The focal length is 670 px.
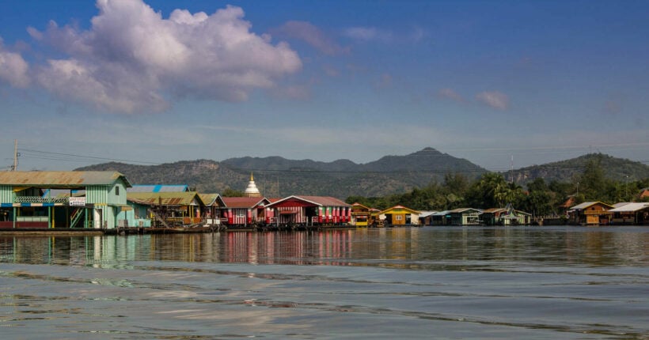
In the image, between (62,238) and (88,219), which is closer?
(62,238)

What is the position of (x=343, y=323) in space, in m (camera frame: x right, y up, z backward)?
(0.30, -2.50, -10.83)

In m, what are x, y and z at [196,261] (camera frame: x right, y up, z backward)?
(-5.03, -3.60, -26.22)

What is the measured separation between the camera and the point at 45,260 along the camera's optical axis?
26.9 metres

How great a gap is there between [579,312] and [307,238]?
5081cm

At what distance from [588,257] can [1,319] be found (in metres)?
22.7

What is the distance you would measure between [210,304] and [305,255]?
669 inches

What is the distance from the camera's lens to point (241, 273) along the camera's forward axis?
2048 cm

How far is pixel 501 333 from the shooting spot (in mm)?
9828

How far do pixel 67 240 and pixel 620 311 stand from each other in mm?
47857

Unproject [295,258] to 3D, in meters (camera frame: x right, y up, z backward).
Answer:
(-1.20, -3.71, -27.77)

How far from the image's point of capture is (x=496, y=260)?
2555 cm

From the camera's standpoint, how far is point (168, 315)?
11.9 metres

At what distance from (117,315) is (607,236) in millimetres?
56919

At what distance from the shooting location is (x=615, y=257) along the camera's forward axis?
27.0 meters

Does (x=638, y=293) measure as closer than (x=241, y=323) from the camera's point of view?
No

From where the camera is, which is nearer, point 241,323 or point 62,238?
point 241,323

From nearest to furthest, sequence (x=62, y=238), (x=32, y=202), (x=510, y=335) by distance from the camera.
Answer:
(x=510, y=335), (x=62, y=238), (x=32, y=202)

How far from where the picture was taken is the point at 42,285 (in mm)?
17141

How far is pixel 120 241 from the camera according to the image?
50.1m

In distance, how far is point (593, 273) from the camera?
19.4 meters

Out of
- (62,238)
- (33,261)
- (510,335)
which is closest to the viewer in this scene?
(510,335)

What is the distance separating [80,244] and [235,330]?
3697cm
